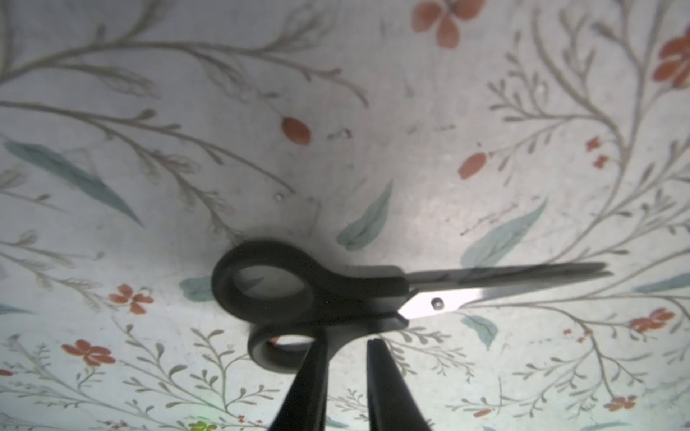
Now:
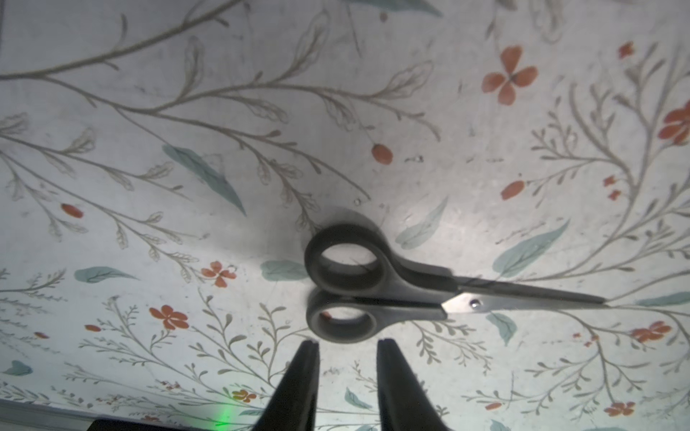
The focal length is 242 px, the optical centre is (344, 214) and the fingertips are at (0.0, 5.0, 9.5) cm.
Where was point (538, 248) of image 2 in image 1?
[512, 236]
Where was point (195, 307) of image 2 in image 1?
[115, 339]
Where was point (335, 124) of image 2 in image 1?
[224, 94]
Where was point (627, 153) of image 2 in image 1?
[614, 104]
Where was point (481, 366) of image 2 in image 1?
[463, 374]
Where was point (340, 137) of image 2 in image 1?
[235, 111]
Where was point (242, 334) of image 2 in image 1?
[181, 364]
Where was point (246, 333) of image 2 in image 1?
[185, 362]
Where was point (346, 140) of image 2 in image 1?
[245, 116]
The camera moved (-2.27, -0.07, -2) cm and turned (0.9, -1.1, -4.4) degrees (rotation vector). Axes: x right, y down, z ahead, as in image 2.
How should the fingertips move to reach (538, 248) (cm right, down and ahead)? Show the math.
In image 1: (512, 236)
Lens distortion: small
Corrected for the turn = (512, 236) rotated by (-0.9, 1.1, 4.4) degrees = (517, 253)
Parallax in x = 517 - 538 = -21 px
Pixels from centre = 517 - 344 = 173 px
Depth = (focal length · move right - pixels from centre · move ahead) / parallax = (242 · (-2.27) - 173 · (-2)) / (-21) = (-549.34 - (-346)) / (-21) = -203.34 / (-21) = 9.7 cm
Right of the camera = (x - centre x) · depth / focal length = (538 - 344) · 9.7 / 242 = 7.8 cm
Down from the camera = (y - centre y) · depth / focal length = (248 - 214) · 9.7 / 242 = 1.4 cm
Offset = (right, down, depth) - fingertips = (7.8, 1.4, 9.7) - (0.0, 5.0, 9.5) = (7.8, -3.6, 0.2) cm
Is that point where the fingertips would close? no
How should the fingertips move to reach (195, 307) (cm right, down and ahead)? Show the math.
In image 1: (115, 339)
Lens distortion: small
Corrected for the turn = (115, 339) rotated by (-0.9, 1.1, 4.4) degrees = (113, 324)
Parallax in x = 113 - 195 = -82 px
Pixels from centre = 113 - 344 = -231 px
Depth = (focal length · move right - pixels from centre · move ahead) / parallax = (242 · (-2.27) - (-231) · (-2)) / (-82) = (-549.34 - 462) / (-82) = -1011.34 / (-82) = 12.3 cm
Right of the camera ≈ -7.6 cm
Down from the camera ≈ 4.4 cm
Offset = (right, down, depth) - fingertips = (-7.6, 4.4, 12.3) - (0.0, 5.0, 9.5) = (-7.6, -0.6, 2.8) cm
Is that point where the fingertips would close? no
